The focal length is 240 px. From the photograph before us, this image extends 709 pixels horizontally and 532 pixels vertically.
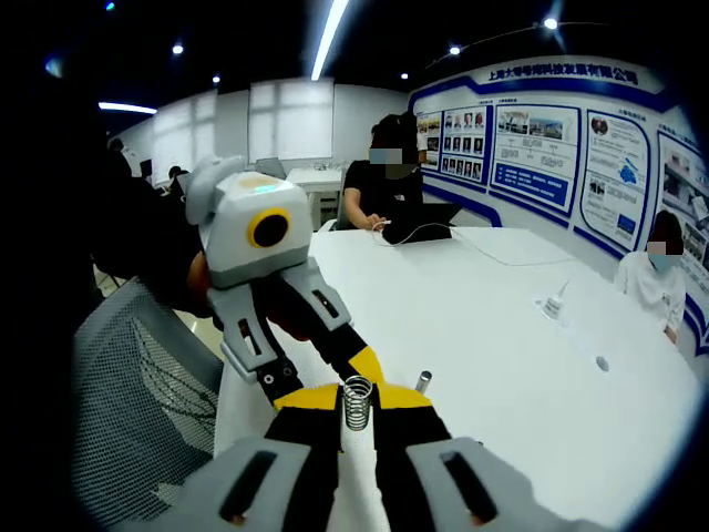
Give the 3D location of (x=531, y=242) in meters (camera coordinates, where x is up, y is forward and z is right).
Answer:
(0.131, 0.770, 0.714)

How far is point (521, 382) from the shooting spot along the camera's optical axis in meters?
0.236

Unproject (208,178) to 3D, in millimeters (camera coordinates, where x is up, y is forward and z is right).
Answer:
(58, 112, -91)

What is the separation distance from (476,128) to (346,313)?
3329 mm

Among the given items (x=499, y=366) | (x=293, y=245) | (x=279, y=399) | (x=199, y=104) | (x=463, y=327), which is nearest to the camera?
(x=279, y=399)

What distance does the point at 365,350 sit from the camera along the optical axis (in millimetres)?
150

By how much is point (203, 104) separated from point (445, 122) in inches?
176.47

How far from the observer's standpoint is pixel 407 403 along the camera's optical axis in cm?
8.0

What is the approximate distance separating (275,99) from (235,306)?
188.52 inches

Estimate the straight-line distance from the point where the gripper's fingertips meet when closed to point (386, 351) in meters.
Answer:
0.186

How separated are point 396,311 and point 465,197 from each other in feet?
10.432

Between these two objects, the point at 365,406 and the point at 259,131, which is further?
the point at 259,131

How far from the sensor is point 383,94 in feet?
12.205

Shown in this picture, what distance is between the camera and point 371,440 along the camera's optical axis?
0.191 meters

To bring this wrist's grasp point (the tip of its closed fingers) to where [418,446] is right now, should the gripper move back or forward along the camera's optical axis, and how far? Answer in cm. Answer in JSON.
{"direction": "back", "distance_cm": 7.3}

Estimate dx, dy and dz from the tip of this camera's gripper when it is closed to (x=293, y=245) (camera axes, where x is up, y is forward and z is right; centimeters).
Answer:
(8.1, 2.9, -4.9)

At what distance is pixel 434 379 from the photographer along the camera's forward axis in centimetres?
25.9

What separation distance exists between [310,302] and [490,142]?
310.3 centimetres

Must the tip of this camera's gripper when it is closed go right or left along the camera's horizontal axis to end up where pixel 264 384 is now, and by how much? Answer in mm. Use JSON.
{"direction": "left", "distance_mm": 58}

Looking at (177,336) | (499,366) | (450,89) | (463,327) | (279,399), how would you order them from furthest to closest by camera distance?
(450,89) → (463,327) → (499,366) → (177,336) → (279,399)

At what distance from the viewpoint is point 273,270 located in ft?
0.522

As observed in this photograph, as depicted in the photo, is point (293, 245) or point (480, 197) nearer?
point (293, 245)

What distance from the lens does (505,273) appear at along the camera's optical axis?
514 millimetres

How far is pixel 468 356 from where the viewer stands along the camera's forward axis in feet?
0.952

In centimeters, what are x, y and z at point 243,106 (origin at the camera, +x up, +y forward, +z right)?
(314.8, 317.1, -217.6)

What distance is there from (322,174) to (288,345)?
2581 millimetres

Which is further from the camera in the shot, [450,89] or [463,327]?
[450,89]
